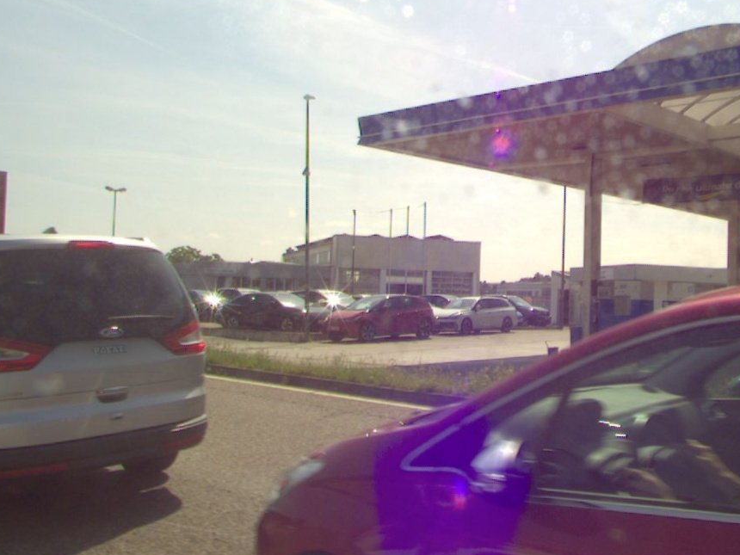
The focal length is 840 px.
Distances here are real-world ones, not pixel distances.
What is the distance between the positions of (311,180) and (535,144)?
1146cm

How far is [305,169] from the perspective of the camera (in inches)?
1184

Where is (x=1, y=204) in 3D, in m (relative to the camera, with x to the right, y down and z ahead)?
(-10.10, -1.98, 24.90)

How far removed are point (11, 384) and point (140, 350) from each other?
0.79 meters

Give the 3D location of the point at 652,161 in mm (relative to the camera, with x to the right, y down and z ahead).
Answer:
(7612, -2993, 21907)

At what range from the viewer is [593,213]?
21289 millimetres

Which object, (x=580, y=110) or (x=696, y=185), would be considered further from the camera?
(x=696, y=185)

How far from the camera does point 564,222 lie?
42388 mm

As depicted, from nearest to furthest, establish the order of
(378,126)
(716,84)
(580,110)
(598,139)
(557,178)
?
(716,84) < (580,110) < (598,139) < (378,126) < (557,178)

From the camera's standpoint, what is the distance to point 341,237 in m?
77.8

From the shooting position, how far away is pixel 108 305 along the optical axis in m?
6.87

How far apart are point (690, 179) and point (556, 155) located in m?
3.49

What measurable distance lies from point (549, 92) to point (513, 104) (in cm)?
97

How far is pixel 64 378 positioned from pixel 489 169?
20131 mm

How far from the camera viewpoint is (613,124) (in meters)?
17.6

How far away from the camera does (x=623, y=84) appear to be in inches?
610

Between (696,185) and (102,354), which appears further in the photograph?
(696,185)

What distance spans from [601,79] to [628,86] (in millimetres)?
613

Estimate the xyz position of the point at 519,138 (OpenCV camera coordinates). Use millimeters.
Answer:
(3531, -3157, 19535)

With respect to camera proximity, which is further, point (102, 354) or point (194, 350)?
point (194, 350)

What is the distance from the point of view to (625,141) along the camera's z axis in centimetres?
1916

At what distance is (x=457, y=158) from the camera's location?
2293 centimetres

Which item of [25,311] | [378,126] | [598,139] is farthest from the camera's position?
[378,126]
